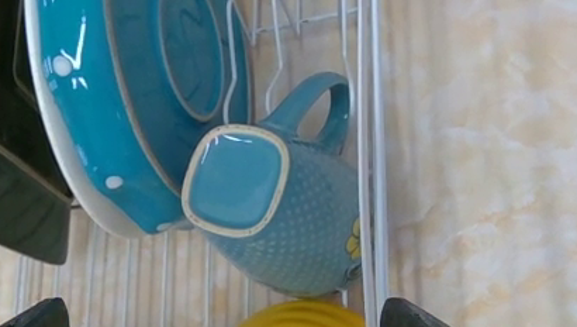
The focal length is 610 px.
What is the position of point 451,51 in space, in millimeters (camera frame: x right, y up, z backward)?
(98, 67, -389)

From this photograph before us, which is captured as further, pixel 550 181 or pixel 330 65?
pixel 330 65

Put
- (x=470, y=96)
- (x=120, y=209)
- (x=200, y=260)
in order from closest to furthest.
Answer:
(x=120, y=209) → (x=470, y=96) → (x=200, y=260)

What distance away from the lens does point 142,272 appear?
0.42m

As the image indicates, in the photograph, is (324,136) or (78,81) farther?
(324,136)

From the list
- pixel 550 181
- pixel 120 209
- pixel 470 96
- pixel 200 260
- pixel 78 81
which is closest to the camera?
pixel 78 81

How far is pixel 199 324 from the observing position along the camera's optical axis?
392 millimetres

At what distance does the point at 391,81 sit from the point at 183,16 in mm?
143

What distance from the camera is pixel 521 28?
0.38 meters

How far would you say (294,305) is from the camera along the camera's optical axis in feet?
1.10

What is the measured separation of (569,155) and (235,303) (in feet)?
0.70

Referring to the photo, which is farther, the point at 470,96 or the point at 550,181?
the point at 470,96

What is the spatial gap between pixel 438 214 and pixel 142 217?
173mm

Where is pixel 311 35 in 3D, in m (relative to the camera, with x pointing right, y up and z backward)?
(0.015, 0.086, -0.428)

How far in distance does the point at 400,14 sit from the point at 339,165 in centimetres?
15.2

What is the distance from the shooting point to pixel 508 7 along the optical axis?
15.15 inches

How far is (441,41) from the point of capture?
393mm

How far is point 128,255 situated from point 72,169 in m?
0.18

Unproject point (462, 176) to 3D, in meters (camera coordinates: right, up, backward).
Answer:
(0.100, -0.009, -0.362)

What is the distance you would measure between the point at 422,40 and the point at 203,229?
0.21m

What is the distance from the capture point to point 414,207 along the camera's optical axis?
0.37 m

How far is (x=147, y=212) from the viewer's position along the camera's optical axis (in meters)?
0.28

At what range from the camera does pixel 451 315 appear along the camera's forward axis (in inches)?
13.37
